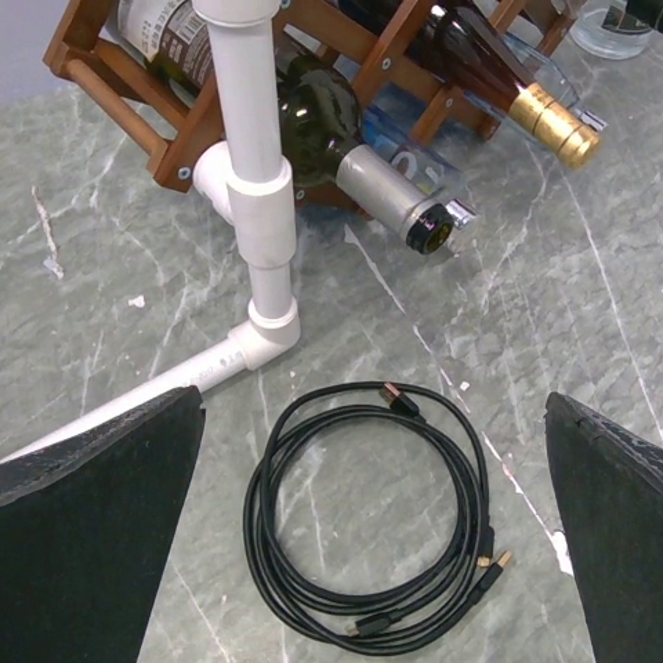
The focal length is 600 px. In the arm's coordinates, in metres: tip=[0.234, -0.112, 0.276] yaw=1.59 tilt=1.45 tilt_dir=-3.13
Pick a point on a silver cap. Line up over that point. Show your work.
Silver cap: at (379, 173)
Spot straight below the gripper: (350, 587)
Gap right in the image ≈ 0.003 m
Gap up in the image ≈ 0.187 m
Image right, in the arm's axes = (cos(yaw), sin(yaw)) = (cos(1.59), sin(1.59)) = (-0.019, 1.000)
Image up, in the arm's axes = (-sin(yaw), cos(yaw)) = (-1.000, -0.019)
Move = gap right * image right + gap up * image up = 0.003 * (-0.019, 1.000) + 0.187 * (-1.000, -0.019) = (-0.187, -0.001) m
Target = tip + move = (0.234, -0.112) + (-0.187, -0.001) = (0.047, -0.113) m
Distance to move = sqrt((-0.187)^2 + (-0.001)^2) = 0.187 m
Lined up before moving (within 0.02 m)? 0.187 >= 0.02, so no
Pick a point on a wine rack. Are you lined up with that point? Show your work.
Wine rack: at (109, 104)
Spot straight below the gripper: (350, 587)
Gap right in the image ≈ -0.155 m
Gap up in the image ≈ 0.230 m
Image right, in the arm's axes = (cos(yaw), sin(yaw)) = (cos(1.59), sin(1.59)) = (-0.019, 1.000)
Image up, in the arm's axes = (-sin(yaw), cos(yaw)) = (-1.000, -0.019)
Move = gap right * image right + gap up * image up = -0.155 * (-0.019, 1.000) + 0.230 * (-1.000, -0.019) = (-0.227, -0.159) m
Target = tip + move = (0.234, -0.112) + (-0.227, -0.159) = (0.007, -0.271) m
Distance to move = sqrt((-0.227)^2 + (-0.159)^2) = 0.277 m
Lined up (within 0.02 m)? 0.277 >= 0.02, so no
